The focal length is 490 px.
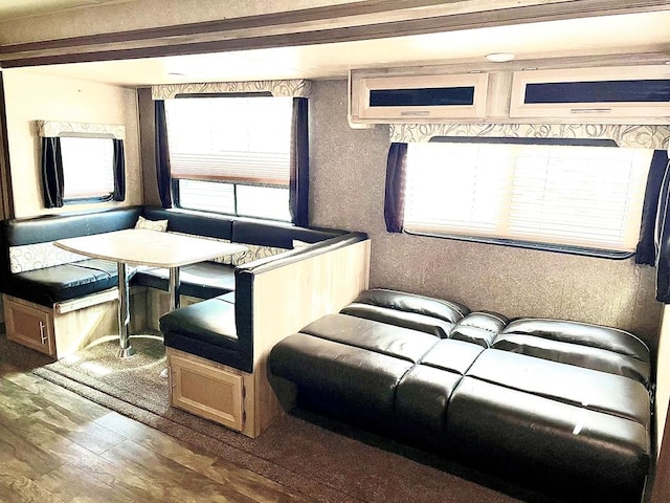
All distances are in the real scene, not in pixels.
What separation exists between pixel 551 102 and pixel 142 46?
221cm

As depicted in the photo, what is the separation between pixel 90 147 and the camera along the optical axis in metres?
4.26

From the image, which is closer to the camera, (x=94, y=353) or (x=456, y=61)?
(x=456, y=61)

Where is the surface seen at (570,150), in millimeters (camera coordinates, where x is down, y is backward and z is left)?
(-591, -2879, -1375)

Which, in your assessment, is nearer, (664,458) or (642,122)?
(664,458)

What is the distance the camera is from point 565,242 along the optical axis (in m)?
2.97

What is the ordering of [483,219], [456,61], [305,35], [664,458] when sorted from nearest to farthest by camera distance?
[664,458] < [305,35] < [456,61] < [483,219]

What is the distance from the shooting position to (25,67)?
3.43 metres

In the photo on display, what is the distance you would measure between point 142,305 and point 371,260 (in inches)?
74.6

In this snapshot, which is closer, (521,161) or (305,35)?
(305,35)

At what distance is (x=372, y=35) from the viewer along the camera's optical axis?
2092 millimetres

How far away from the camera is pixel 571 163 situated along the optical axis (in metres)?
2.89

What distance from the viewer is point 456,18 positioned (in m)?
1.90

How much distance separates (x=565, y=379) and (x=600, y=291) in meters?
0.90

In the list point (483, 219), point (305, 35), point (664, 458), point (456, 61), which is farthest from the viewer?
point (483, 219)

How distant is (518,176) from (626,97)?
80cm

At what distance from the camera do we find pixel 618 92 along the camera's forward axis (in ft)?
7.74

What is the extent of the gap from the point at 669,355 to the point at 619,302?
2.65ft

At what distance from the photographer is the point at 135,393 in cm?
298

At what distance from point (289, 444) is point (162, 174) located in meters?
2.91

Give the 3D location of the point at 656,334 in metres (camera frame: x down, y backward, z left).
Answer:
(0.46, -2.75, -1.80)

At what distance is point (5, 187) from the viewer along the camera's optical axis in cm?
375

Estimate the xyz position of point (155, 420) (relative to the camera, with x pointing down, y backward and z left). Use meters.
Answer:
(0.93, -2.70, 0.98)
